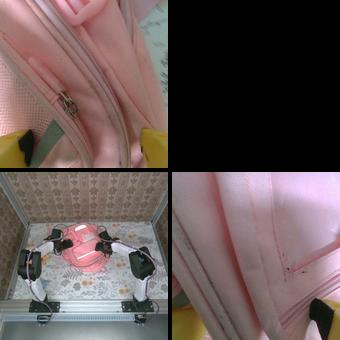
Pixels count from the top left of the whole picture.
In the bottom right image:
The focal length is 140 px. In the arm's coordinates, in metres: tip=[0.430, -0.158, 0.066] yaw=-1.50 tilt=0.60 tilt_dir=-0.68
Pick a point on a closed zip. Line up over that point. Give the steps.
Closed zip: at (322, 291)
Spot straight below the gripper: (263, 306)
Gap right in the image ≈ 0.047 m
Gap up in the image ≈ 0.007 m
Image right, in the arm's axes = (cos(yaw), sin(yaw)) = (cos(-1.50), sin(-1.50)) = (0.071, -0.997)
Image up, in the arm's axes = (-sin(yaw), cos(yaw)) = (0.997, 0.071)
Move = gap right · image right + gap up · image up = 0.047 · (0.071, -0.997) + 0.007 · (0.997, 0.071) = (0.010, -0.046) m
New position = tip + move = (0.430, -0.158) + (0.010, -0.046) = (0.440, -0.204) m
Length of the move = √(0.010² + (-0.046)²) = 0.047 m
Already lined up (within 0.02 m)? 0.047 ≥ 0.02, so no
